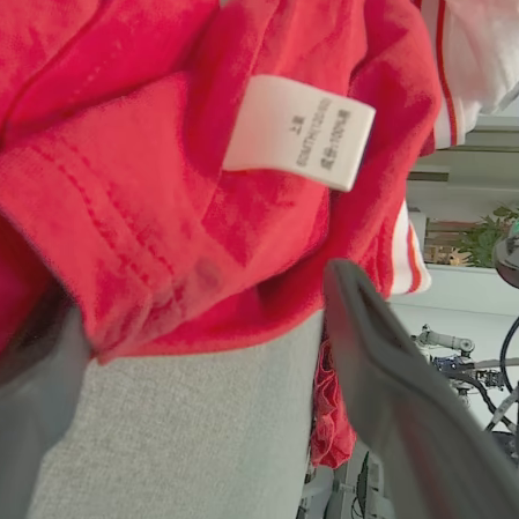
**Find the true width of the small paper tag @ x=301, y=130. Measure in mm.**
19 mm.

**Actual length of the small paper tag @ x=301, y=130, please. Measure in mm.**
27 mm.

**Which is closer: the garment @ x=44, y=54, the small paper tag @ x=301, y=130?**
The garment.

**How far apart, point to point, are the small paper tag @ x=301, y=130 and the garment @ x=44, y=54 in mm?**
56 mm.

